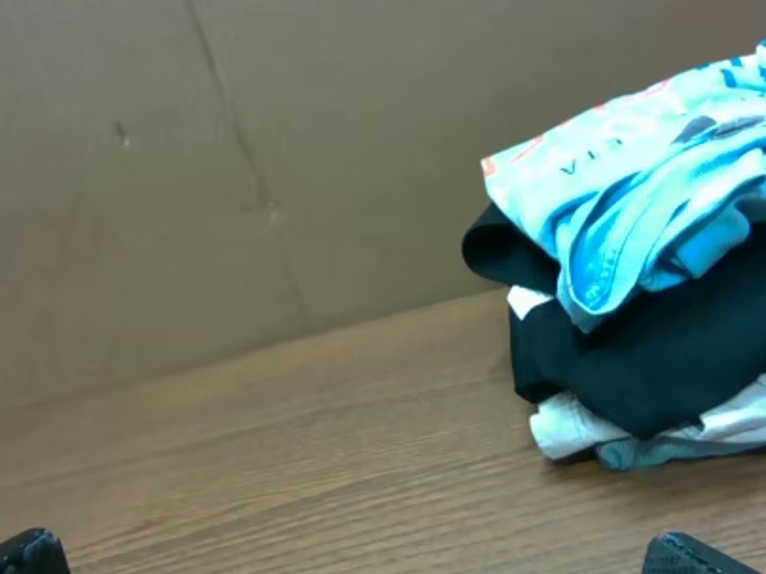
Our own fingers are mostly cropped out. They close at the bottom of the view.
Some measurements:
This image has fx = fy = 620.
[request] How far is the cloth seen at (757, 141) in front of your fingers, counting only the direction they point? I need it in meters. A rough figure will do. Format: JSON
[reply] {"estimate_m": 0.24}
[request] How far do you have to raise or lower the gripper, in its own frame, to point straight at the cloth seen at (757, 141)? I need it in meters. A rough figure will do. Format: JSON Count up as positive.
[reply] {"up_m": 0.04}
[request] Could you tell me how far to the left or right the cloth seen at (757, 141) is from the fingers? I need it in meters. A rough figure will do. Format: JSON Count right as positive.
[reply] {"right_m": 0.20}
